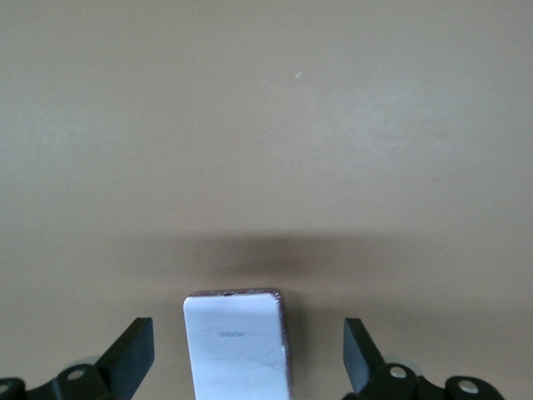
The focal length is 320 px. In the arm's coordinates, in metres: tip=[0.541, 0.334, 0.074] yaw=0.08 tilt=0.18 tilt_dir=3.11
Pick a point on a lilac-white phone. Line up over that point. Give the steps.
Lilac-white phone: pixel (236, 342)
Where the gripper would land: (274, 278)
Gap right in the image ≈ -0.026 m
Gap up in the image ≈ -0.044 m
Image right, in the arm's axes = (cos(yaw), sin(yaw)) = (cos(0.08), sin(0.08)) = (0.997, 0.080)
Image up, in the arm's axes = (-sin(yaw), cos(yaw)) = (-0.080, 0.997)
Move = gap right · image right + gap up · image up = -0.026 · (0.997, 0.080) + (-0.044) · (-0.080, 0.997) = (-0.022, -0.046) m
Goal = tip + move = (0.541, 0.334) + (-0.022, -0.046) = (0.519, 0.288) m
Distance to move = √((-0.022)² + (-0.046)²) = 0.051 m
Lined up to begin with (within 0.02 m)? 0.051 ≥ 0.02, so no
